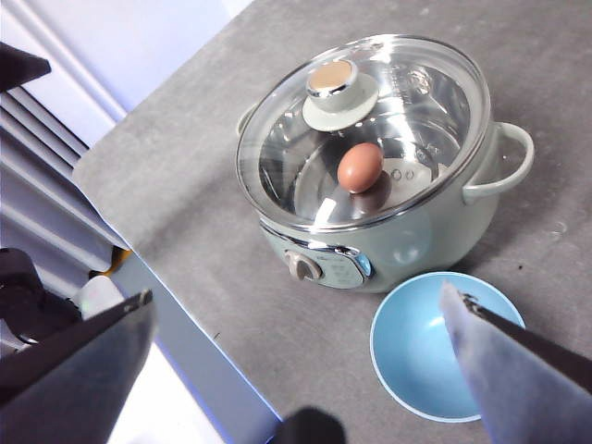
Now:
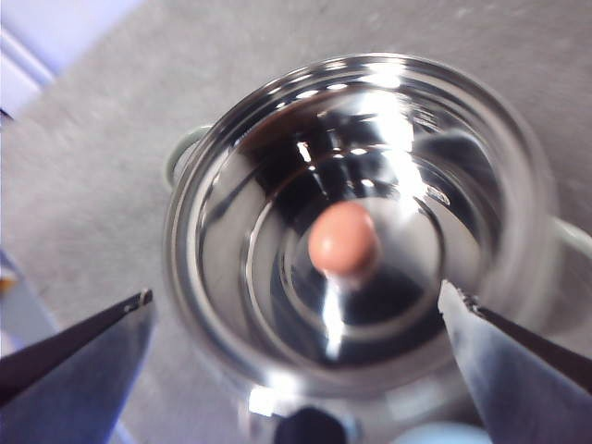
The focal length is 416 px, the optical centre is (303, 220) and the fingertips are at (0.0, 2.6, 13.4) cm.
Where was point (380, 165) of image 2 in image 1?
[387, 126]
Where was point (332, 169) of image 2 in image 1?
[356, 133]
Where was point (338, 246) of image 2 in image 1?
[356, 170]
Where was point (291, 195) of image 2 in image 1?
[329, 151]
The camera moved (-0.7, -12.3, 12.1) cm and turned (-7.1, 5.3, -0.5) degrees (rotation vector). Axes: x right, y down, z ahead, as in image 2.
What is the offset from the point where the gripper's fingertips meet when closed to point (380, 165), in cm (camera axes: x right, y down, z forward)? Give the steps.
Match in image 1: (387, 126)
Lens distortion: small
Corrected for the turn = (387, 126) rotated by (7.1, -5.3, 0.5) degrees = (351, 72)
Shift in y = 72 - 165 = -93 px
Pixels from centre = 72 - 220 = -148 px
Depth = (focal length × move down - pixels from centre × move ahead) / shift = (416 × (-12.3) - (-148) × 12.1) / (-93) = (-5116.8 - (-1790.8)) / (-93) = -3326 / (-93) = 35.8 cm
Right of the camera = (x - centre x) × depth / focal length = (380 - 303) × 35.8 / 416 = 6.6 cm
Down from the camera = (y - centre y) × depth / focal length = (165 - 220) × 35.8 / 416 = -4.7 cm
Offset = (right, down, depth) - fingertips = (6.6, -4.7, 35.8) - (0.0, 2.6, 13.4) = (6.6, -7.3, 22.4) cm
Between the fingers? no
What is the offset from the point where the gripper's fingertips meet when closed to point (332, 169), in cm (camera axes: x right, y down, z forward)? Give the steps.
Match in image 1: (356, 133)
Lens distortion: small
Corrected for the turn = (356, 133) rotated by (7.1, -5.3, 0.5) degrees = (319, 79)
Shift in y = 79 - 169 = -90 px
Pixels from centre = 79 - 220 = -141 px
Depth = (focal length × move down - pixels from centre × move ahead) / shift = (416 × (-12.3) - (-141) × 12.1) / (-90) = (-5116.8 - (-1706.1)) / (-90) = -3410.7 / (-90) = 37.9 cm
Right of the camera = (x - centre x) × depth / focal length = (332 - 303) × 37.9 / 416 = 2.6 cm
Down from the camera = (y - centre y) × depth / focal length = (169 - 220) × 37.9 / 416 = -4.6 cm
Offset = (right, down, depth) - fingertips = (2.6, -4.6, 37.9) - (0.0, 2.6, 13.4) = (2.6, -7.2, 24.5) cm
Between the fingers? no
